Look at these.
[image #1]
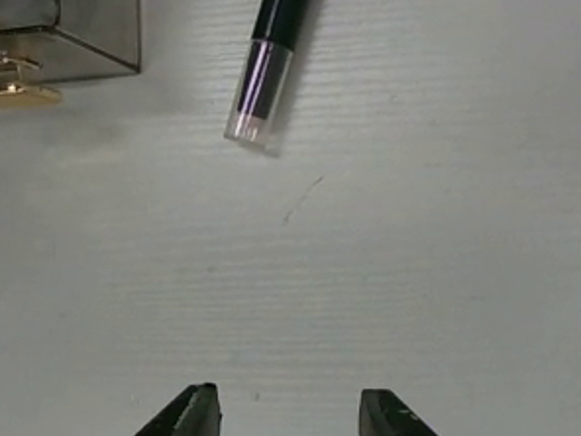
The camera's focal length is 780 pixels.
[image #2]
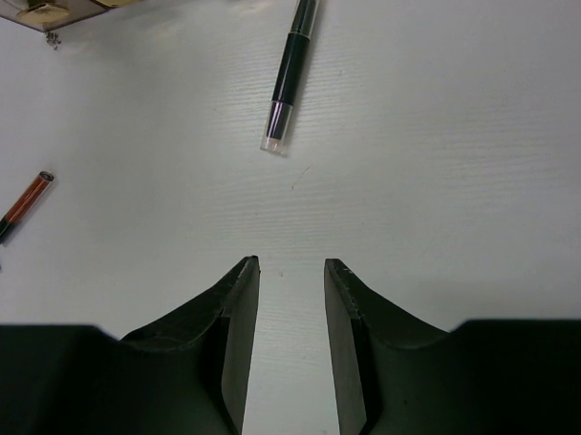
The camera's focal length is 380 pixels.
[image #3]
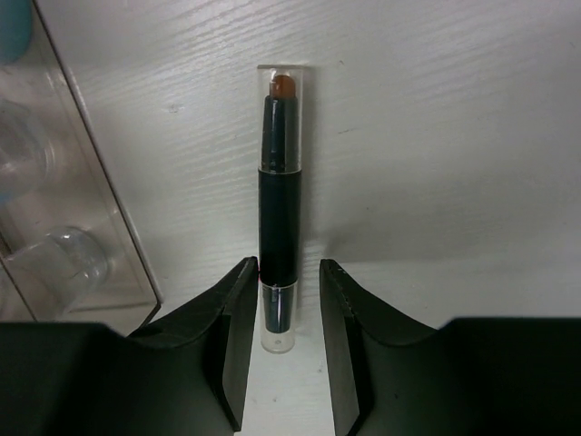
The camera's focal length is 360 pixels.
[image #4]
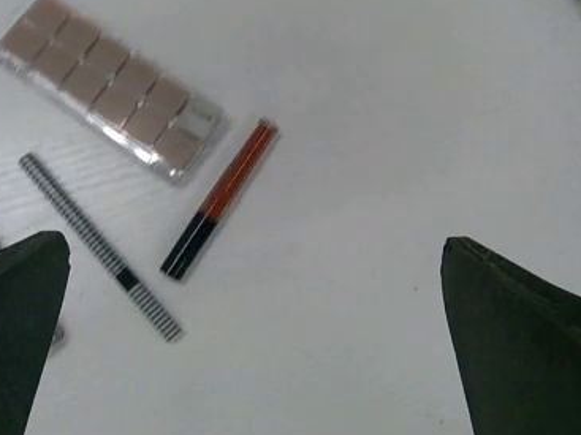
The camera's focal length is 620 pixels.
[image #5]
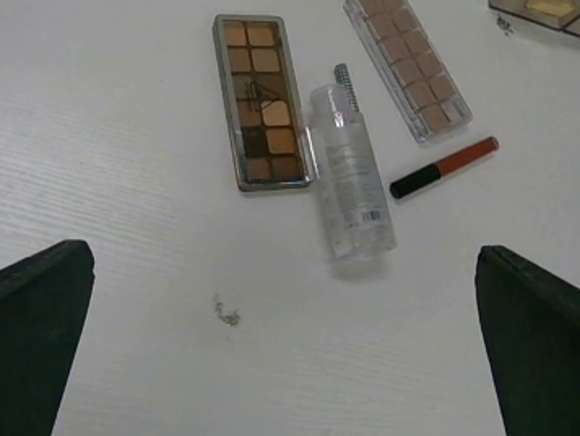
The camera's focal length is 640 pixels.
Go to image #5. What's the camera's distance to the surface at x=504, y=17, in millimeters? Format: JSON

{"answer_mm": 547}

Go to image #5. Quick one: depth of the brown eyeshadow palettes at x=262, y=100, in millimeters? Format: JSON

{"answer_mm": 435}

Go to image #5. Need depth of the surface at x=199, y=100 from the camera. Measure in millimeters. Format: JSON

{"answer_mm": 427}

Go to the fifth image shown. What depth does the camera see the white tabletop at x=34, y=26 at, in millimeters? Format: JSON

{"answer_mm": 405}

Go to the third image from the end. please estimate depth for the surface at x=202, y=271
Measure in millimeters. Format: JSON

{"answer_mm": 170}

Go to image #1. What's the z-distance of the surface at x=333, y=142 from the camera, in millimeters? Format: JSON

{"answer_mm": 288}

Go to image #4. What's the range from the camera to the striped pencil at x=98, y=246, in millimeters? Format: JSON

{"answer_mm": 334}

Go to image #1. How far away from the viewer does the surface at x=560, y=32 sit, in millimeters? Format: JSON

{"answer_mm": 267}

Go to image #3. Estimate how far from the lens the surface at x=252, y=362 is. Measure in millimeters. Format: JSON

{"answer_mm": 186}

